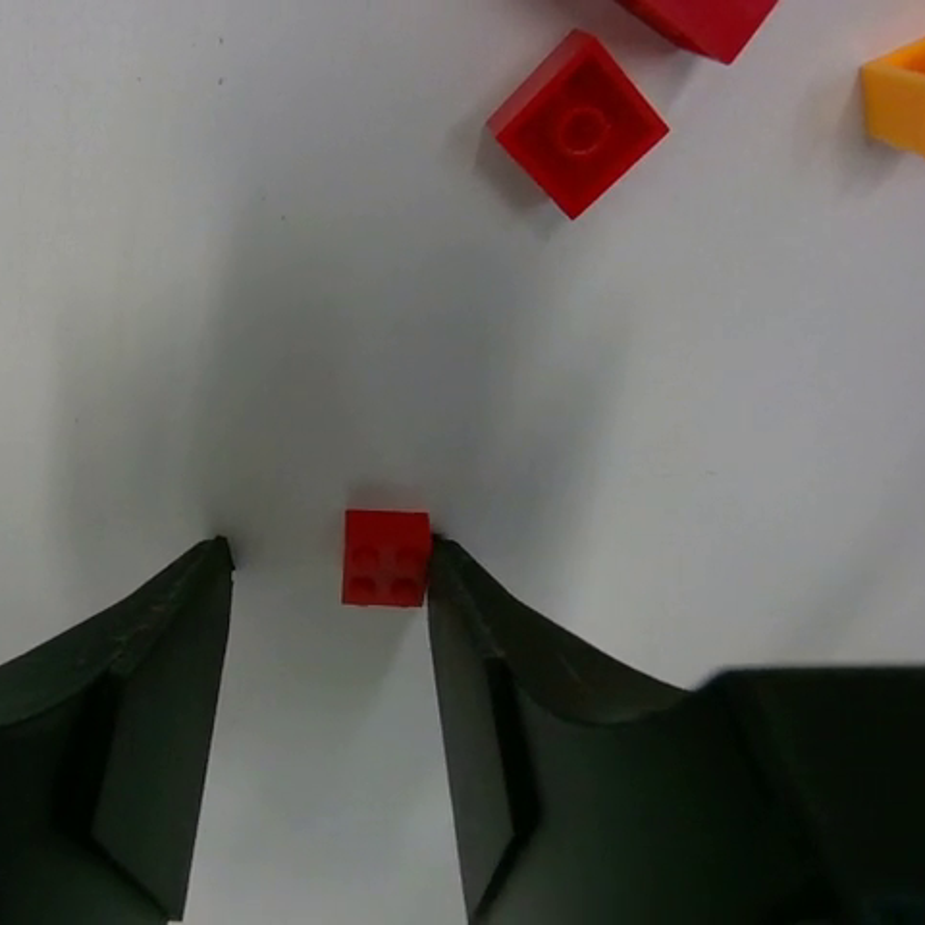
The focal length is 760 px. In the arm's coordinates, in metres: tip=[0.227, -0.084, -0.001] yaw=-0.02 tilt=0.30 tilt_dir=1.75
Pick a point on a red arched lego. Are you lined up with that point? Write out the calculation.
Red arched lego: at (577, 124)
Going straight down, the gripper lands at: (325, 557)
Error right in the image ≈ 0.036 m
Error up in the image ≈ 0.081 m
Image right, in the arm's axes = (cos(yaw), sin(yaw)) = (cos(-0.02), sin(-0.02)) = (1.000, -0.020)
Image up, in the arm's axes = (-sin(yaw), cos(yaw)) = (0.020, 1.000)
Move = error right × image right + error up × image up = 0.036 × (1.000, -0.020) + 0.081 × (0.020, 1.000) = (0.038, 0.080) m
New position = tip + move = (0.227, -0.084) + (0.038, 0.080) = (0.265, -0.004) m
Length of the move = √(0.038² + 0.080²) = 0.089 m
Lined up (within 0.02 m)? 0.089 ≥ 0.02, so no
